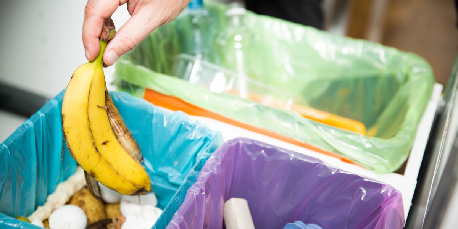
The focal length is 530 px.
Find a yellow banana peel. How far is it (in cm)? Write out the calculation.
Pixel: (100, 132)
Edge pixels: (75, 70), (126, 194)
Size in pixels = √((126 - 75)² + (194 - 70)²) = 134 px
Real size ≈ 15.0 cm
Depth = focal length · real size / size in pixels = 530 · 15.0 / 134 = 59.3 cm
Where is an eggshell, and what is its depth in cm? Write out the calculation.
Pixel: (142, 199)
Edge pixels: (121, 198), (157, 200)
Size in pixels = √((157 - 121)² + (200 - 198)²) = 36 px
Real size ≈ 4.6 cm
Depth = focal length · real size / size in pixels = 530 · 4.6 / 36 = 67.7 cm
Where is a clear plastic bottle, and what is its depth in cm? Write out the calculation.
Pixel: (235, 46)
Edge pixels: (233, 2), (240, 95)
Size in pixels = √((240 - 233)² + (95 - 2)²) = 93 px
Real size ≈ 17.3 cm
Depth = focal length · real size / size in pixels = 530 · 17.3 / 93 = 98.6 cm
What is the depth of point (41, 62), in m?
0.83
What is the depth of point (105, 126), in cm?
60.3
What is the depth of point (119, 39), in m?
0.58
